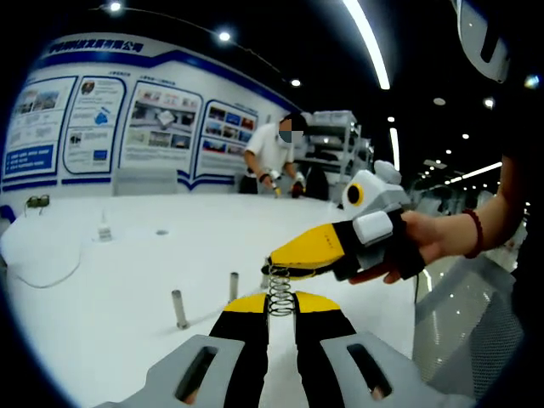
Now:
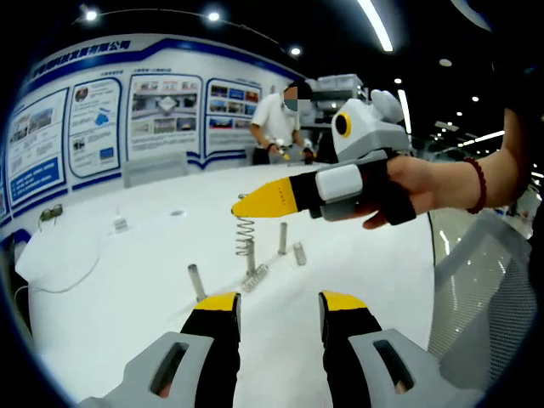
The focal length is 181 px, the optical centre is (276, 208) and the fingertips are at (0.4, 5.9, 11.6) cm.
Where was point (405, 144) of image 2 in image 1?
[407, 199]
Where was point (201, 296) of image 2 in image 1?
[182, 322]
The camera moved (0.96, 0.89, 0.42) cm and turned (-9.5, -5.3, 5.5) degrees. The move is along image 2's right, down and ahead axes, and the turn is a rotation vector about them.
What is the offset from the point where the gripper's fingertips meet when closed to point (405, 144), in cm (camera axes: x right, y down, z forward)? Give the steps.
In image 1: (407, 199)
Lens distortion: too large to triangulate
Depth ≈ 13.4 cm
Right of the camera ≈ 12.6 cm
Down from the camera ≈ -6.2 cm
From the fingertips = (right, down, depth) − fingertips = (12.6, -6.2, 13.4) − (0.4, 5.9, 11.6) = (12.2, -12.1, 1.8) cm
Would closing now pinch that exact spot? no
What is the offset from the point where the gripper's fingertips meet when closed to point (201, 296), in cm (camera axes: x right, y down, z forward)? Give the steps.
In image 1: (182, 322)
Lens distortion: too large to triangulate
Depth ≈ 19.2 cm
Right of the camera ≈ -9.3 cm
Down from the camera ≈ 10.9 cm
From the fingertips = (right, down, depth) − fingertips = (-9.3, 10.9, 19.2) − (0.4, 5.9, 11.6) = (-9.7, 5.0, 7.6) cm
Would closing now pinch that exact spot? no
